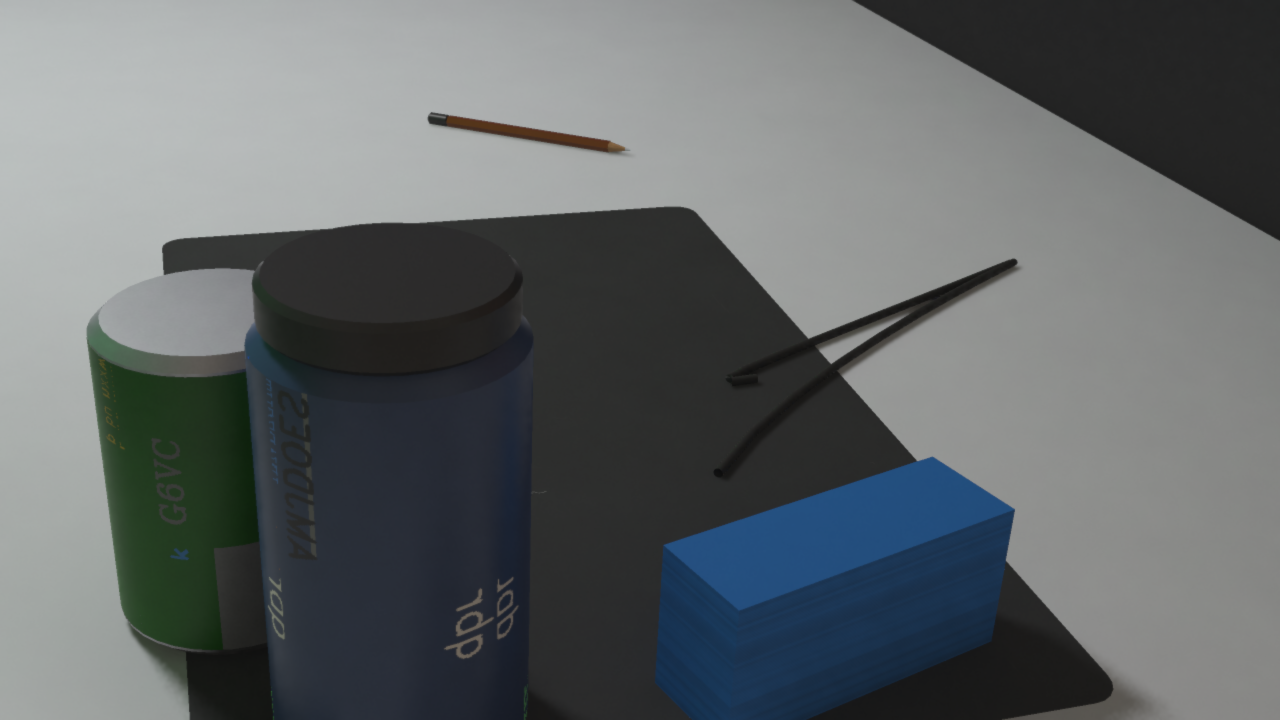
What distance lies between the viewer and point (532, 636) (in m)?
0.523

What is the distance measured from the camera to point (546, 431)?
650mm

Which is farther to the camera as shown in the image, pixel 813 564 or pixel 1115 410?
pixel 1115 410

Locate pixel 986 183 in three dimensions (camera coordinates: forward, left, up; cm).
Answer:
(95.8, -21.6, 11.0)

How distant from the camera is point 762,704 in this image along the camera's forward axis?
474mm

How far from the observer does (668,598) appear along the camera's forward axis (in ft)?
1.588

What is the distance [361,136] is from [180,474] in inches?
21.47

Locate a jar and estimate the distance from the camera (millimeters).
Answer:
(393, 474), 396 millimeters

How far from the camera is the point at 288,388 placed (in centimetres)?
39.2

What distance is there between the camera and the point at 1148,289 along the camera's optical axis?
0.818 metres

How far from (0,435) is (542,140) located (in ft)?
1.463

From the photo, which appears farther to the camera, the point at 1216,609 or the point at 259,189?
the point at 259,189

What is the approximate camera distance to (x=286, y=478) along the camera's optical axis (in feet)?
1.332

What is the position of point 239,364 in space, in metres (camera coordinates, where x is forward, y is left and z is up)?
(0.460, 0.120, -0.001)

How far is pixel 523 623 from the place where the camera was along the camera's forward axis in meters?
0.454

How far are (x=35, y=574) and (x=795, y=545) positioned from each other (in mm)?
270

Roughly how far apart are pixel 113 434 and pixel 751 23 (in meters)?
0.909

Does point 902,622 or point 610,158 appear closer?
point 902,622
